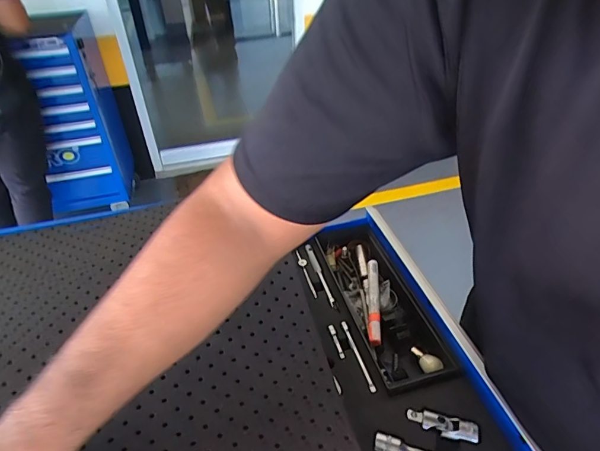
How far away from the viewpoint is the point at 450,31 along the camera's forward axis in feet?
0.65

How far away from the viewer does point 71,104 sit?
6.061 ft

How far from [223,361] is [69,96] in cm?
185.1

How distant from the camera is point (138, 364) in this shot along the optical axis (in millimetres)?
308

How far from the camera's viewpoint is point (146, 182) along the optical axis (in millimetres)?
2445

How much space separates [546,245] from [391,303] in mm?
346

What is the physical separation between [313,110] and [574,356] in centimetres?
24.3

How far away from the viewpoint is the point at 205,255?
0.31 metres

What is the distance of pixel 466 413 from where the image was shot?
1.435 ft

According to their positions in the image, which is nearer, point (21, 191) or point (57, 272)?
point (57, 272)

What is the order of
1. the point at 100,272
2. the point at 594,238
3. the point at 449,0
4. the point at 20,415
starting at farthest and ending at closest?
the point at 100,272 > the point at 20,415 > the point at 594,238 > the point at 449,0

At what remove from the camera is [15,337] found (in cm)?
42.8

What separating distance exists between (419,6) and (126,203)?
217.5cm

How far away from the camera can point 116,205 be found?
2084mm

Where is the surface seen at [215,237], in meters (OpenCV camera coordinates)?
(-0.063, 0.009, 0.311)

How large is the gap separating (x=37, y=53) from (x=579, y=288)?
2.16m

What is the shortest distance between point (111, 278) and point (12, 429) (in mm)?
209

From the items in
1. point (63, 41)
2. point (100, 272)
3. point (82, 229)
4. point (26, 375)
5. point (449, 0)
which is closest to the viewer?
point (449, 0)

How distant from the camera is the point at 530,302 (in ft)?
0.94

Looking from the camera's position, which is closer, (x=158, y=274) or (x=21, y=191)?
(x=158, y=274)

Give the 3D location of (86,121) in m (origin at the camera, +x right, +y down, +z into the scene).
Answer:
(-0.954, -0.464, 1.850)

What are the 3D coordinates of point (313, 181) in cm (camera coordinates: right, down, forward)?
(0.9, -2.9, 27.5)

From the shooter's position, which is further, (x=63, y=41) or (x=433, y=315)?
(x=63, y=41)
